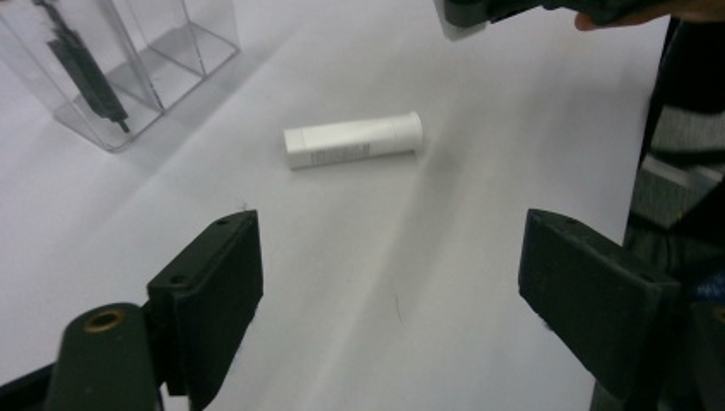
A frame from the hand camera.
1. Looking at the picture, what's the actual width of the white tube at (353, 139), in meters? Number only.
0.024
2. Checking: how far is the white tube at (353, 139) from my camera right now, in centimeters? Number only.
23.7
